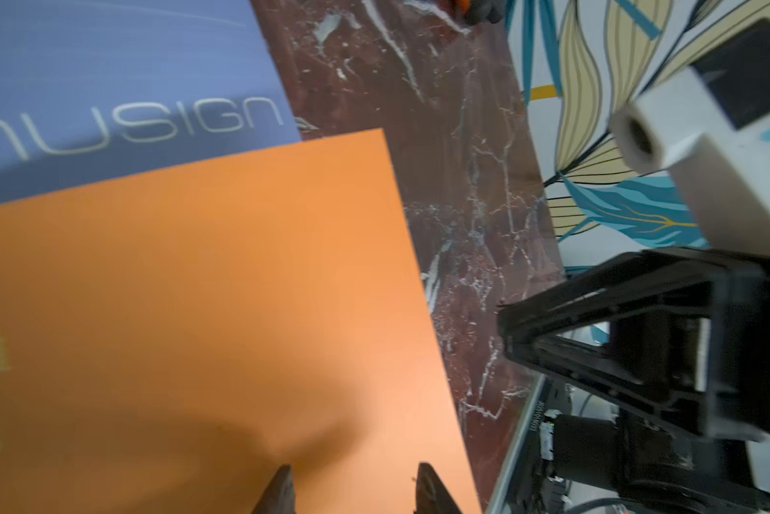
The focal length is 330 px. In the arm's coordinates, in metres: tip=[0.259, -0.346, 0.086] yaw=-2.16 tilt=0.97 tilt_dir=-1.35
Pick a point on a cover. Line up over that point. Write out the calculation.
Cover: at (170, 313)
Spot straight below the gripper: (304, 458)
Error right in the picture ≈ -0.043 m
Error up in the picture ≈ 0.043 m
Picture right, in the arm's axes = (cos(yaw), sin(yaw)) = (cos(-2.16), sin(-2.16)) = (-0.556, -0.831)
Picture up, in the arm's axes = (-sin(yaw), cos(yaw)) = (0.831, -0.556)
Move = error right * picture right + error up * picture up = -0.043 * (-0.556, -0.831) + 0.043 * (0.831, -0.556) = (0.060, 0.012) m
New position = tip + move = (0.259, -0.346) + (0.060, 0.012) = (0.319, -0.334) m
Length of the move = sqrt(0.060^2 + 0.012^2) = 0.061 m
Lined up to begin with (within 0.02 m)? 0.061 >= 0.02, so no
